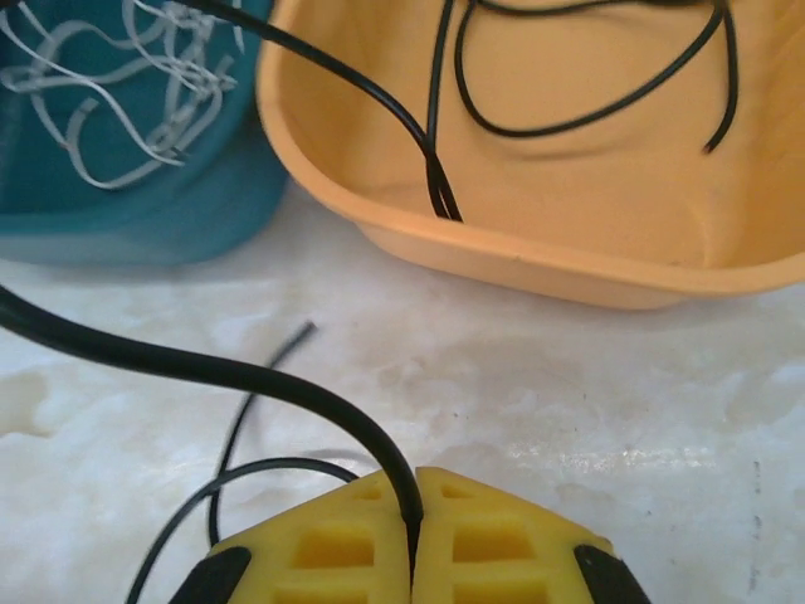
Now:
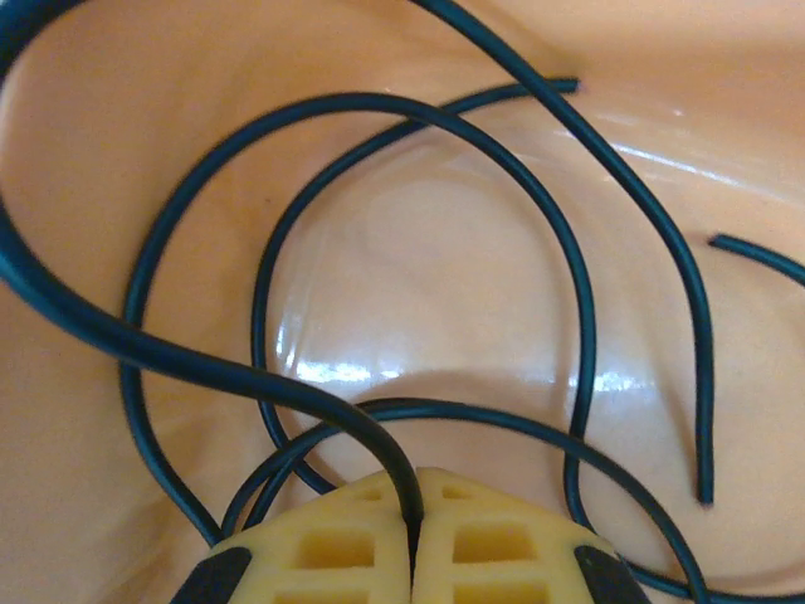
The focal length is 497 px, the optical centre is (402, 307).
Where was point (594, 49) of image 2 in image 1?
out of view
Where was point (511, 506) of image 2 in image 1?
on the gripper
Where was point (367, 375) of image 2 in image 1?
out of view
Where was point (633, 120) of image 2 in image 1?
out of view
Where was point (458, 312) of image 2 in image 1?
out of view
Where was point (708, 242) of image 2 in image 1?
out of view
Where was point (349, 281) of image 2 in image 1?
out of view
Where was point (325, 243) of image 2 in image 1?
out of view
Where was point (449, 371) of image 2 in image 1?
out of view
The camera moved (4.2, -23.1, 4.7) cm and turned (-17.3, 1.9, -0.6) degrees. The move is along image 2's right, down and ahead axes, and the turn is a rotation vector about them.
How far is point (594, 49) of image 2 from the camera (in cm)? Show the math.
In image 1: out of view, so can't triangulate
Estimated depth: about 10.2 cm
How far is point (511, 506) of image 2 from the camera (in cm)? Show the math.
In image 1: it moves with the camera, so can't triangulate
Estimated depth: about 7.5 cm
